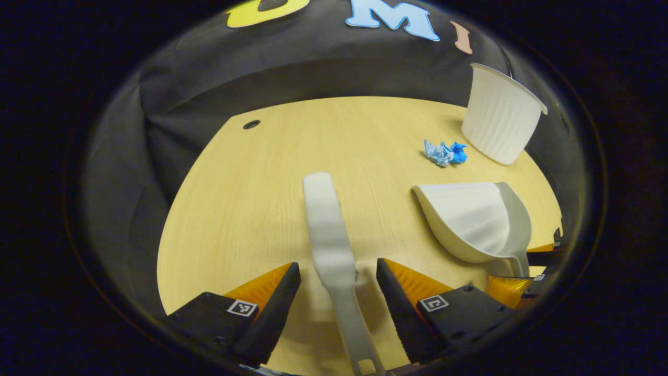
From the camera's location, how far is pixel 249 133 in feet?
1.267

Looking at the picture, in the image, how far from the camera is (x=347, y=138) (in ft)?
1.097

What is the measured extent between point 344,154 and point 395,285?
259 mm

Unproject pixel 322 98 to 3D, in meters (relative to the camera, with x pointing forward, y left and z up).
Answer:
(0.489, 0.039, 0.355)

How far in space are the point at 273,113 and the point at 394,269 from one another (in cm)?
54.1

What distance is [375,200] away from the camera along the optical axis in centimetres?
23.5

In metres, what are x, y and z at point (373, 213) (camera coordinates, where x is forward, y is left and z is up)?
(0.223, -0.055, -0.035)

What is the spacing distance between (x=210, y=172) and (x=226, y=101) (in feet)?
1.106

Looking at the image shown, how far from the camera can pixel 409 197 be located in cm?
23.4

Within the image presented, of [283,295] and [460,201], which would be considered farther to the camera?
[460,201]

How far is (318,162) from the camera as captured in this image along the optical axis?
29.3 cm

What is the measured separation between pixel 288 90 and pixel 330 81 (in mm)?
141

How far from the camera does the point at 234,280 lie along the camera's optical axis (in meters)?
0.164

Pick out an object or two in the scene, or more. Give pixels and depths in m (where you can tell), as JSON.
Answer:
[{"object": "dustpan", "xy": [472, 219], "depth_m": 0.187}, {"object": "wooden desktop", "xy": [245, 209], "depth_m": 0.238}, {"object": "small white broom", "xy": [330, 235]}]

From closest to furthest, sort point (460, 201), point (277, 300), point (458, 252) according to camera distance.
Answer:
point (277, 300) < point (458, 252) < point (460, 201)

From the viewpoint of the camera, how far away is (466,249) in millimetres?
138

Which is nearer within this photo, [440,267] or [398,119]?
[440,267]

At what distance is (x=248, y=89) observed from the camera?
0.403 m
